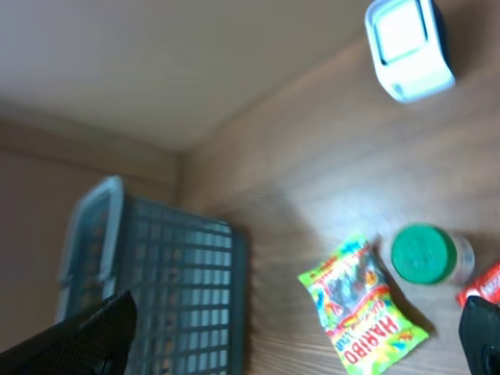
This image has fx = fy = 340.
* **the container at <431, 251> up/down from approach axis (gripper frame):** Down by 137 mm.
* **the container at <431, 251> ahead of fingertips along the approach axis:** 221 mm.
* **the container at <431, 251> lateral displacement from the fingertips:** Right by 138 mm.
